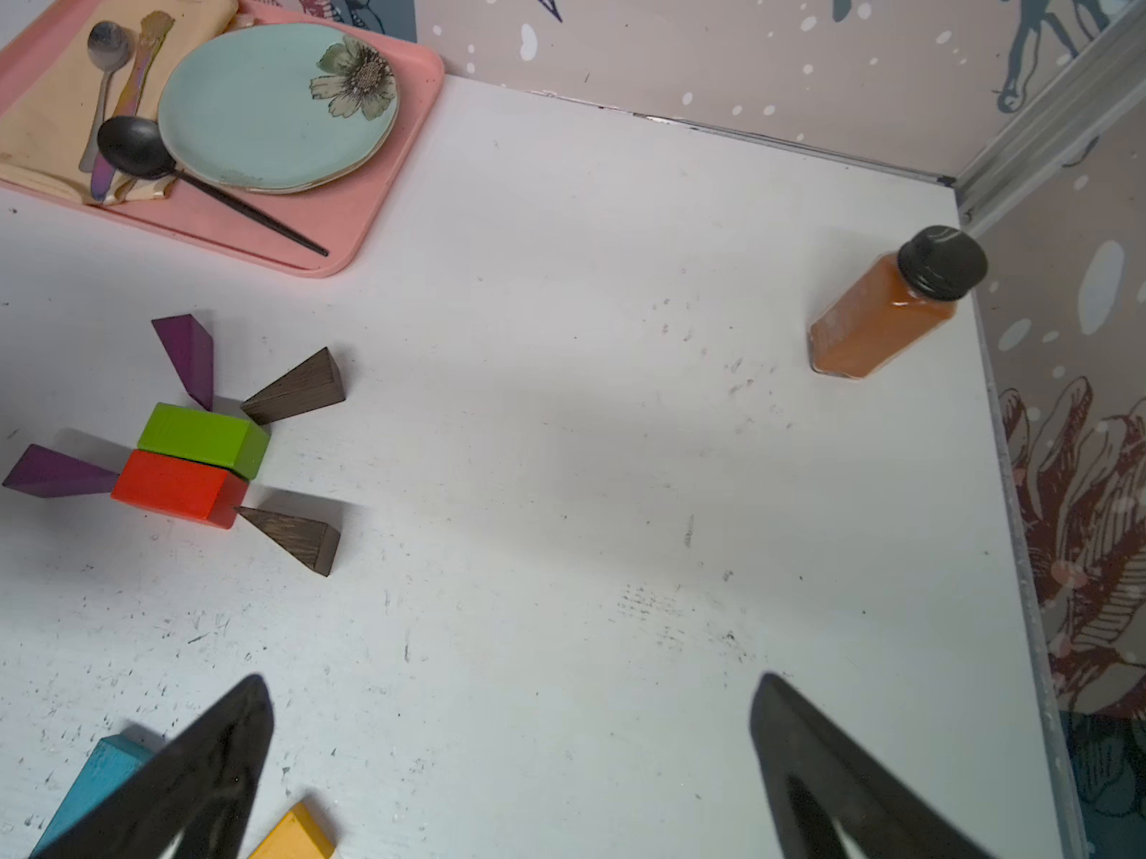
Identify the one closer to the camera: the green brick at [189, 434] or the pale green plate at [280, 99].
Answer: The green brick, by the look of it.
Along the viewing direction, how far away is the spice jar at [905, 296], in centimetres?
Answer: Estimated at 29.2 centimetres.
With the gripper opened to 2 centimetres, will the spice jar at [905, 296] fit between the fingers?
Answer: no
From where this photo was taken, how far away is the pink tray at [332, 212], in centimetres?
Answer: Its depth is about 39.7 centimetres.
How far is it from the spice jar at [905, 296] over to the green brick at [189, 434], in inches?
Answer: Approximately 17.5 inches.
